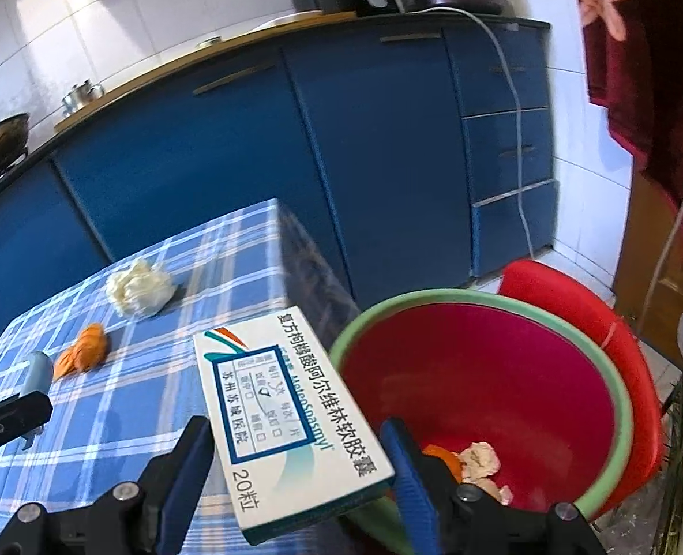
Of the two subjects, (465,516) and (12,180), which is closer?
(465,516)

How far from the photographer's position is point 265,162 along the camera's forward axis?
0.655 m

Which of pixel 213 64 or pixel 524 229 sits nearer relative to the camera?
pixel 213 64

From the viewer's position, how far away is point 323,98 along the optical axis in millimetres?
638

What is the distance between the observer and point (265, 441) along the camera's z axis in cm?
10.1

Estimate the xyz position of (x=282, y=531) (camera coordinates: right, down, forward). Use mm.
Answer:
(-16, 74, 83)

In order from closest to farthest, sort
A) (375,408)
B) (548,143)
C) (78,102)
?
(375,408), (78,102), (548,143)

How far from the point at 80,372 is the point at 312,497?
0.296 metres

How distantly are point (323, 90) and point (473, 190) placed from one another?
1.556 feet

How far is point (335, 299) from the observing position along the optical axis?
0.524 meters

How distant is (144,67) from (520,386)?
1211 millimetres

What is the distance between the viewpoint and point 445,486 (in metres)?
0.077

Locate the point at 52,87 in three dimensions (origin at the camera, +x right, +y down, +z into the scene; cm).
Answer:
(-85.2, -65.8, 71.3)

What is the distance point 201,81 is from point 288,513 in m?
0.661

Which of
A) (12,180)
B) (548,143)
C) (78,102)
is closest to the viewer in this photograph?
(12,180)

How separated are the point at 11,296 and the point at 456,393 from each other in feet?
2.837

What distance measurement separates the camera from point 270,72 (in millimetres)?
575

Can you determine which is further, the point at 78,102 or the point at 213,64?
the point at 78,102

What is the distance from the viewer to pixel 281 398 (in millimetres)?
115

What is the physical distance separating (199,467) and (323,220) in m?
0.701

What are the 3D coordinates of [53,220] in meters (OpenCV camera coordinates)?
(-0.548, -0.139, 0.516)

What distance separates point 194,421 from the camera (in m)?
0.101

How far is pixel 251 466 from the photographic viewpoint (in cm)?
9.3
